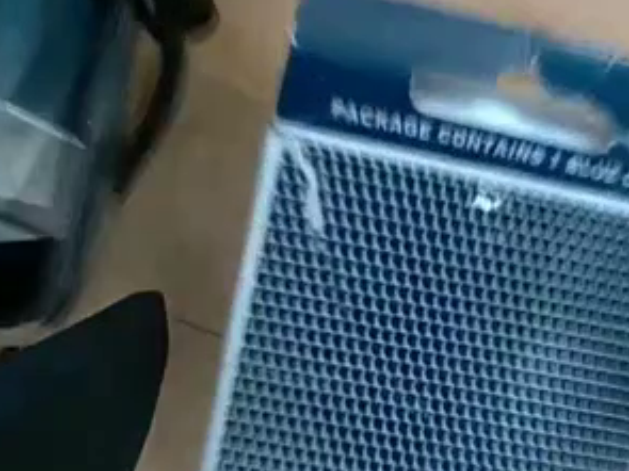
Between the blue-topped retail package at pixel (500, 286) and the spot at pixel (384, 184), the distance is 20 mm.
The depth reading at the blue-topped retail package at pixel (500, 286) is 86 mm.
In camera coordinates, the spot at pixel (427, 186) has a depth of 83 mm.
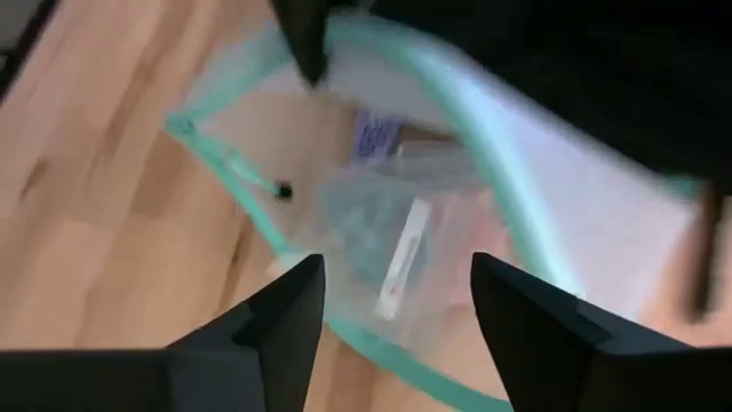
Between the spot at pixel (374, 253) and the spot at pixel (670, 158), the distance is 203 mm.
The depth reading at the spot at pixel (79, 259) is 266 mm.
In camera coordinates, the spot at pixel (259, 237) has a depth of 271 mm.
